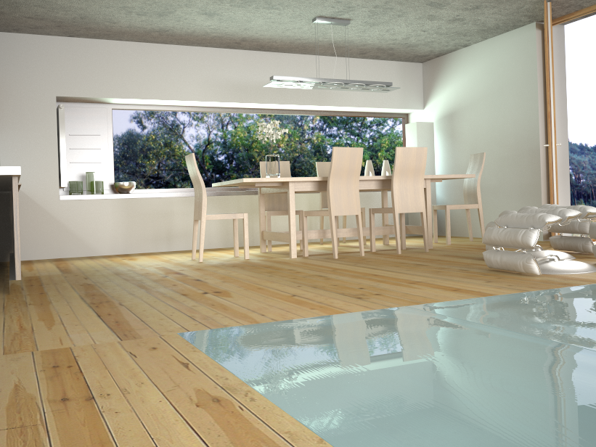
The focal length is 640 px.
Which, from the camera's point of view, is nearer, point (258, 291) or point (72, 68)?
point (258, 291)

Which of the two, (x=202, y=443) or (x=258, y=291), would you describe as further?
(x=258, y=291)

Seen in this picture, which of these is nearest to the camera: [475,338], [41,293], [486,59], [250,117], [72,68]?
[475,338]

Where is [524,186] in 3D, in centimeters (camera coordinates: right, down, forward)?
(261, -43, 734)

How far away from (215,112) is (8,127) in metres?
2.47

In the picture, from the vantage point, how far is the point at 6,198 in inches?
273

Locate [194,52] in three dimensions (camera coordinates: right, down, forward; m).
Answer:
(-1.24, -2.06, 7.72)

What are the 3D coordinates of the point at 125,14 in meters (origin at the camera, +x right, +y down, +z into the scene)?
(-1.71, -2.08, 6.38)

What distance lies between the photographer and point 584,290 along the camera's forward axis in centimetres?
339

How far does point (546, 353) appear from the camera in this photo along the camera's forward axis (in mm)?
2080

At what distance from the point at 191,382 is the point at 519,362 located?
3.28ft

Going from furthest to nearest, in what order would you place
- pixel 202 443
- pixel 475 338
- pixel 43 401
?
pixel 475 338, pixel 43 401, pixel 202 443

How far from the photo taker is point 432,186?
28.3 feet

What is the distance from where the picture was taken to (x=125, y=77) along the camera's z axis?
291 inches

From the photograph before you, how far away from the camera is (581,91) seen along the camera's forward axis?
2081 cm

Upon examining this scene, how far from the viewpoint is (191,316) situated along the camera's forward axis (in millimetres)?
3050

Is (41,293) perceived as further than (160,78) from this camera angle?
No

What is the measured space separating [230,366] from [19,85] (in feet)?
19.5

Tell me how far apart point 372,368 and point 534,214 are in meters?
2.60

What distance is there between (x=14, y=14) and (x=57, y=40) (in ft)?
2.71

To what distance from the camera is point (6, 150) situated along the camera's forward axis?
272 inches

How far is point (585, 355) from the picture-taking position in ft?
6.67

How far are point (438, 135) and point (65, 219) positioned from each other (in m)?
4.92
